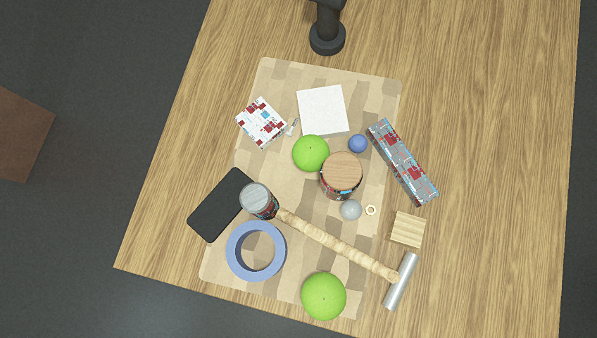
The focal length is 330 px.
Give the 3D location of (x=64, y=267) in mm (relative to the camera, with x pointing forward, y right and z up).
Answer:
(1379, -987, -417)

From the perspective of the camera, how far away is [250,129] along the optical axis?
0.686 m

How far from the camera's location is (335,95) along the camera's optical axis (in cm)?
69.5

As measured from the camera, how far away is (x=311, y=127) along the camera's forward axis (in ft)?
2.231

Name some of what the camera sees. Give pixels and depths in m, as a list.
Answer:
- hammer (358, 257): 0.614 m
- box (261, 123): 0.688 m
- ball (351, 210): 0.619 m

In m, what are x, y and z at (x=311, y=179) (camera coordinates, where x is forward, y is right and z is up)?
(0.682, 0.027, -0.021)

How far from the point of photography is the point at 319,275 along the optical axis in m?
0.581

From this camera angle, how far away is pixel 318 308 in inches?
21.73

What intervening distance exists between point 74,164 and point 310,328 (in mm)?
1263

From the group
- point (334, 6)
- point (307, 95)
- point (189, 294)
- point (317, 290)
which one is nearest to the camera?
point (317, 290)

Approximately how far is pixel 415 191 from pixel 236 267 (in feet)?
1.194

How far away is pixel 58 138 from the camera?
60.15 inches

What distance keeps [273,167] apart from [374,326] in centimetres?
36.3

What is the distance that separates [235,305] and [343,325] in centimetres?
80.7

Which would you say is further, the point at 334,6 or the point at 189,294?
the point at 189,294

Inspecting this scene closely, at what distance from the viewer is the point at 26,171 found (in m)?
1.471

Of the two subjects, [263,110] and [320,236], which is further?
[263,110]

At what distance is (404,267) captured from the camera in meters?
0.605
